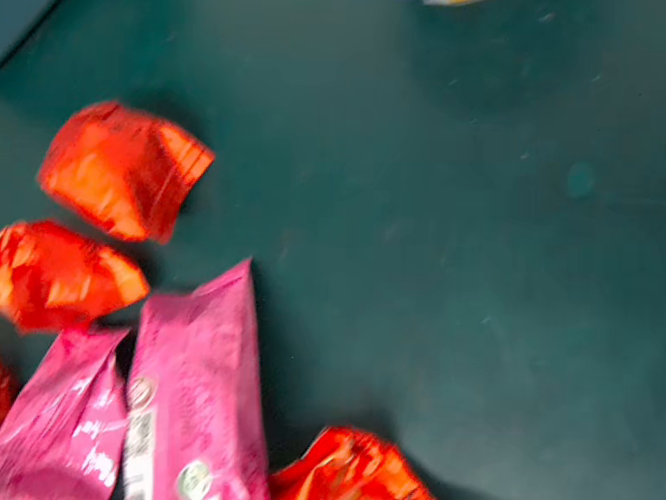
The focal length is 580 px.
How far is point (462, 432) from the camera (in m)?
0.245
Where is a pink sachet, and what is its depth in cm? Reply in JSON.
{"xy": [196, 455], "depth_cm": 24.0}
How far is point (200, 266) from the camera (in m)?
0.299
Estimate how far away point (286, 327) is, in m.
0.278
